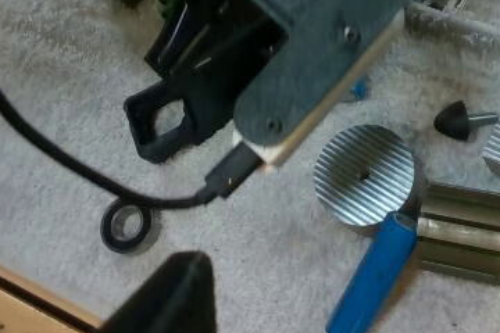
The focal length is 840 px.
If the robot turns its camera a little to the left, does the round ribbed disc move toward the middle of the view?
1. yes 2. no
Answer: 2
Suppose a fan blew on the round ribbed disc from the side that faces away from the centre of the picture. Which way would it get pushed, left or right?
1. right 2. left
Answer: 2
